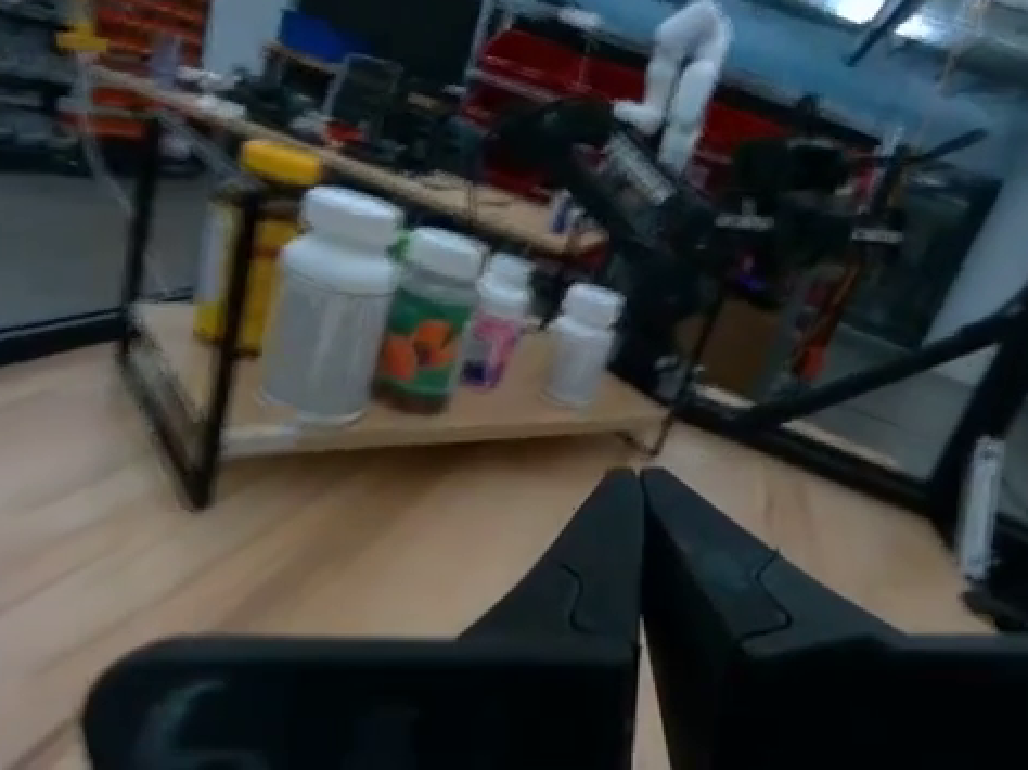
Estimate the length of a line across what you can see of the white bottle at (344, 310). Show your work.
True span ≈ 5.9 cm
Edge pixels: (278, 294), (386, 320)
Span in pixels = √((386 - 278)² + (320 - 294)²) = 111 px
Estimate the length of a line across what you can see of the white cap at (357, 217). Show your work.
True span ≈ 4.9 cm
Edge pixels: (305, 203), (397, 229)
Span in pixels = √((397 - 305)² + (229 - 203)²) = 96 px
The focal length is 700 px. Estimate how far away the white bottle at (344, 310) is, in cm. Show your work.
Depth = focal length · true span / span in pixels = 700 · 5.9 / 111 = 37.2 cm
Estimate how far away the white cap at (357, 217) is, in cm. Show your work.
Depth = focal length · true span / span in pixels = 700 · 4.9 / 96 = 35.7 cm
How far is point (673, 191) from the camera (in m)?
0.745
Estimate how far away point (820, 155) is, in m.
0.651
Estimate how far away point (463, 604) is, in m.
0.383
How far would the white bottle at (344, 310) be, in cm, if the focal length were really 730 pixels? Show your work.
Depth = focal length · true span / span in pixels = 730 · 5.9 / 111 = 38.8 cm
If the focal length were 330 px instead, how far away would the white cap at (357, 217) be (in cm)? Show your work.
Depth = focal length · true span / span in pixels = 330 · 4.9 / 96 = 16.8 cm
